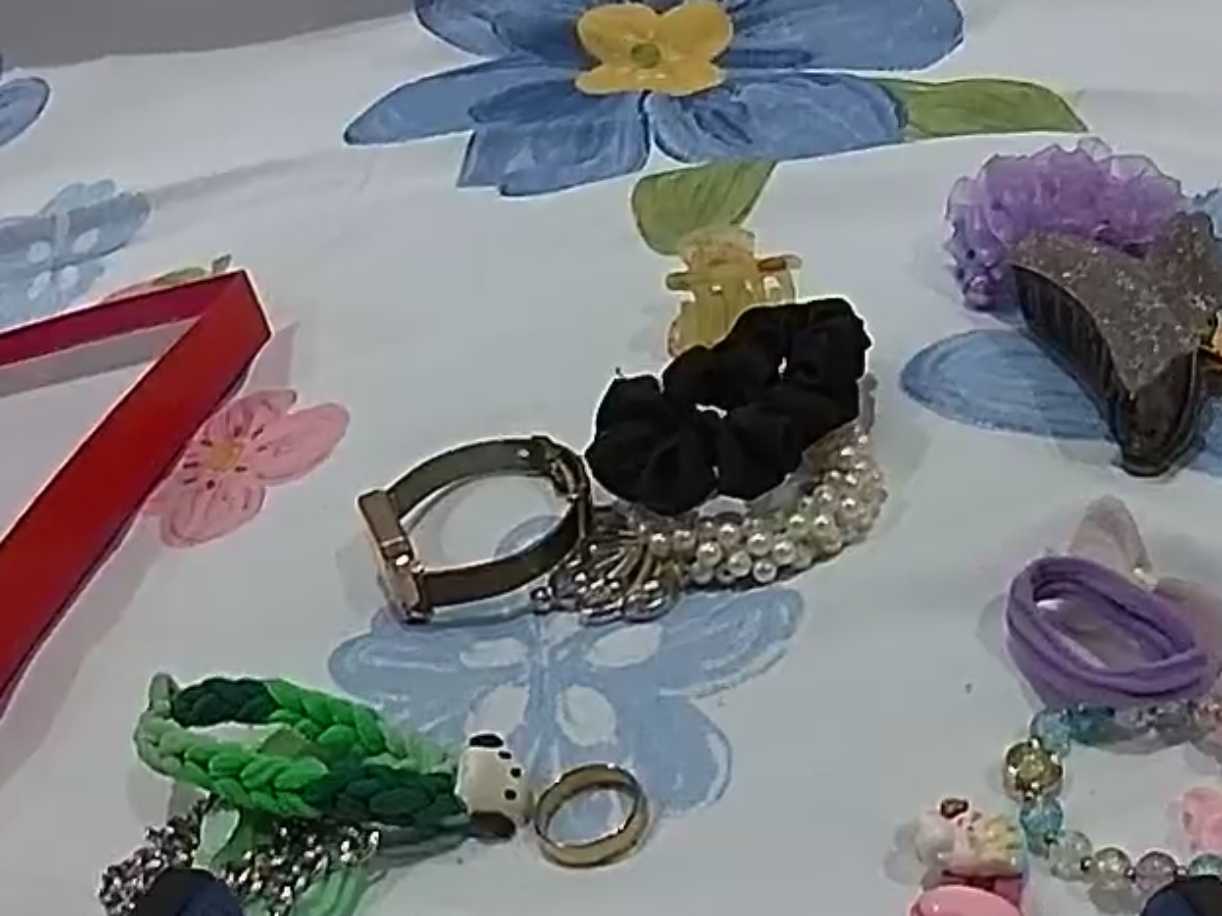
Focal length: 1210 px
**Question:** If a robot misplaced the black scrunchie at pixel (x=736, y=410) onto the purple scrunchie at pixel (x=1171, y=650)'s location, which direction in the image fixes it, left or right?
**Answer:** left

**Question:** Suppose the black scrunchie at pixel (x=736, y=410) stays put and the purple scrunchie at pixel (x=1171, y=650) gets nudged away from it. Seen from the camera, does the purple scrunchie at pixel (x=1171, y=650) slide right or left?
**Answer:** right

**Question:** If the gripper ignored the item closer to the image's bottom edge, which of the black scrunchie at pixel (x=736, y=410) or the purple scrunchie at pixel (x=1171, y=650) would it pick?
**Answer:** the black scrunchie

